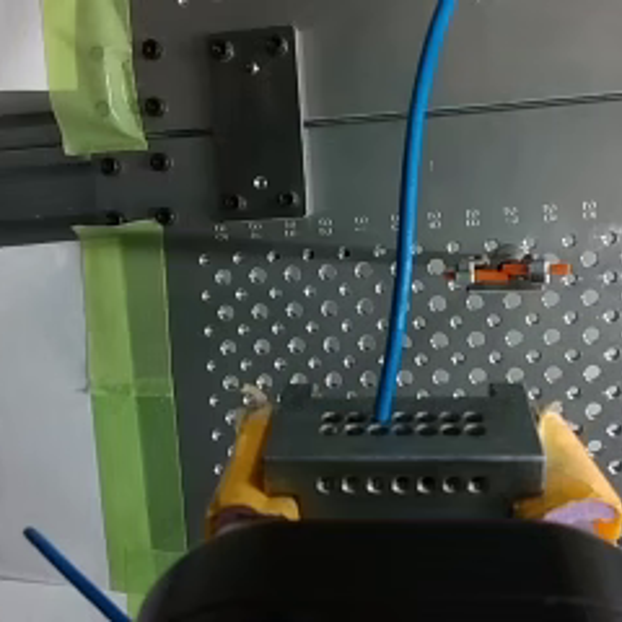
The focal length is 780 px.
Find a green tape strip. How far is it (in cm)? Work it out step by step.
Location: (104, 63)
Endpoints: (50, 80), (132, 70)
Apparent size = √((132 - 50)² + (80 - 70)²) = 83 px
Real size ≈ 4.6 cm
Depth = focal length · real size / apparent size = 780 · 4.6 / 83 = 43.2 cm
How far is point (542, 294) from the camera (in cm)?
41.0
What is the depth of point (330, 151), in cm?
41.9
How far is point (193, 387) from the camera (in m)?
0.445
